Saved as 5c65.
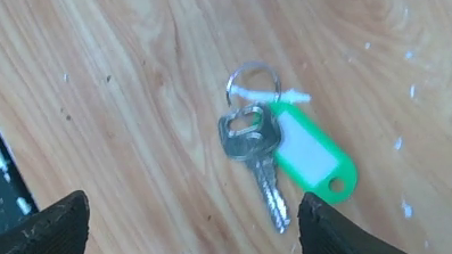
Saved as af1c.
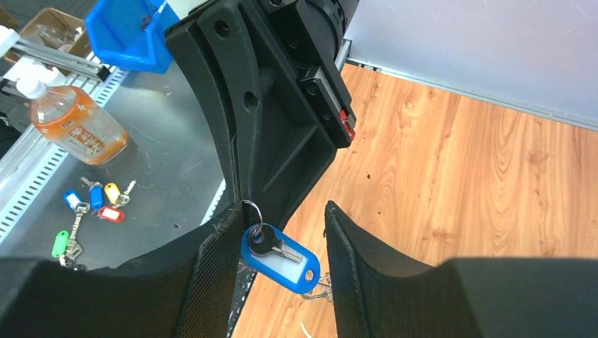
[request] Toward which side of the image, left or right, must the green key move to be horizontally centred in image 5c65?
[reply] left
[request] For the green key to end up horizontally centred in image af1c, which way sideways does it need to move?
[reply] right
